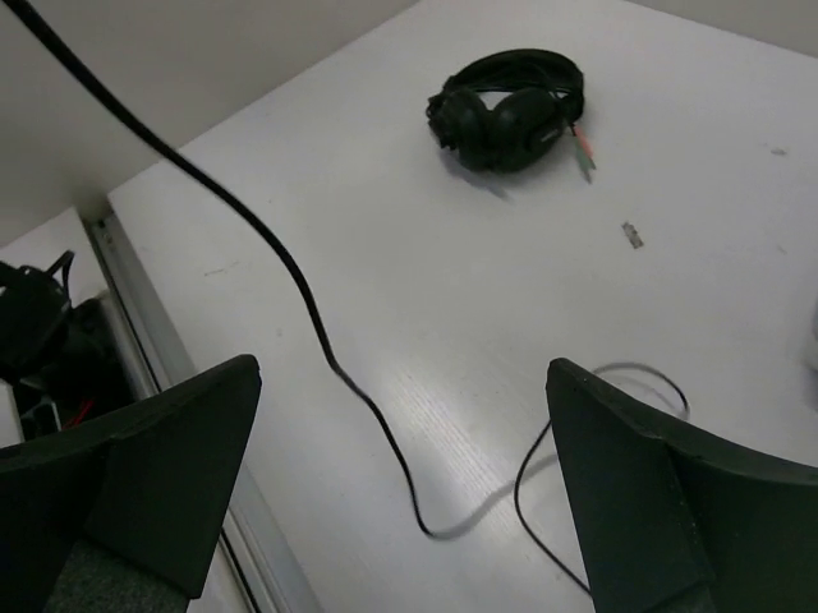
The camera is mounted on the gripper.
> Does the ear cup at (527, 124) have a width larger than 3 cm? Yes or no?
Yes
> Can you tell how far the ear cup at (527, 124) is from the camera?
Roughly 47.4 cm
